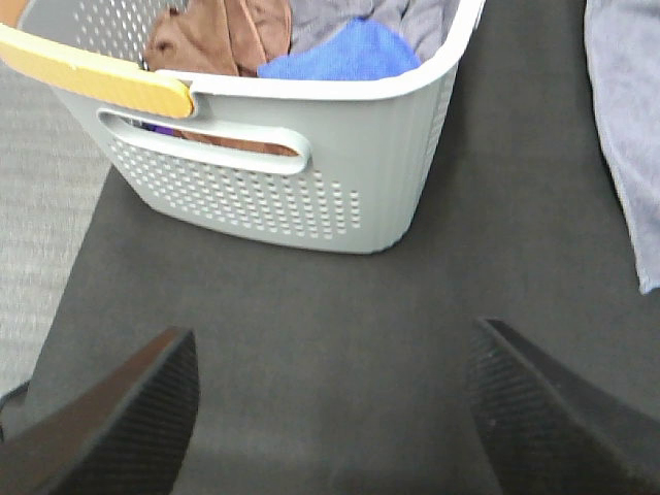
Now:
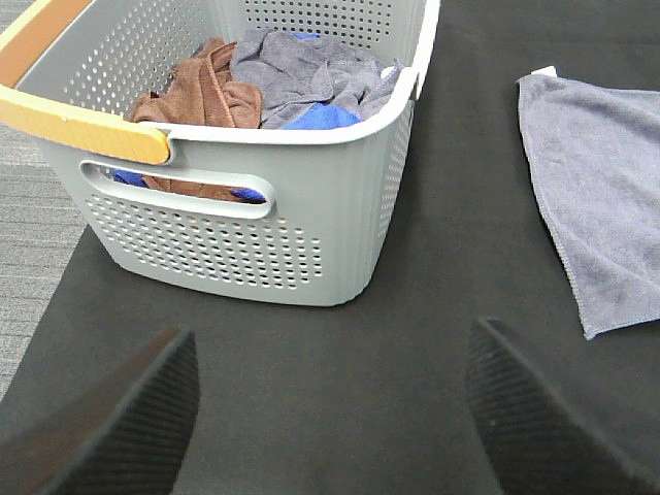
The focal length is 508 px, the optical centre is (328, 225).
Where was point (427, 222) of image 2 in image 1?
[473, 158]
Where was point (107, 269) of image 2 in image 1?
[138, 209]
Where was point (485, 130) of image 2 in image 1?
[544, 47]
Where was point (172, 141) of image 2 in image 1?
[195, 95]
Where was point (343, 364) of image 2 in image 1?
[381, 313]
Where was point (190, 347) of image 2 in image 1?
on the gripper
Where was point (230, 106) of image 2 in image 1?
[257, 24]
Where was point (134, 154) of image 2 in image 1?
[153, 107]
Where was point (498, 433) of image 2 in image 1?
on the gripper
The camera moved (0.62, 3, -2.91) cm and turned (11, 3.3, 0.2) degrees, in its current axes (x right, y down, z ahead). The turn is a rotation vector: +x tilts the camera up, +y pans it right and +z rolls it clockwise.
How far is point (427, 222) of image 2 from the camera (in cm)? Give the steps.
Match in image 1: (473, 158)
Lens distortion: small
With the camera's turn undone = (473, 158) rotated by (-11, -3.3, -0.2) degrees = (441, 256)
Shift in y = 256 - 222 = 34 px
Pixels from centre = 256 - 225 = 31 px
Depth = (focal length * move down - pixels from centre * move ahead) / shift = (508 * 3 - 31 * (-2.91)) / 34 = (1524 - (-90.21)) / 34 = 1614.21 / 34 = 47.5 cm
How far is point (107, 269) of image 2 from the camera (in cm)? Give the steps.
Match in image 1: (138, 209)
Lens distortion: small
With the camera's turn undone = (138, 209) rotated by (-11, -3.3, -0.2) degrees = (101, 309)
Shift in y = 309 - 269 = 40 px
Pixels from centre = 309 - 225 = 84 px
Depth = (focal length * move down - pixels from centre * move ahead) / shift = (508 * 3 - 84 * (-2.91)) / 40 = (1524 - (-244.44)) / 40 = 1768.44 / 40 = 44.2 cm
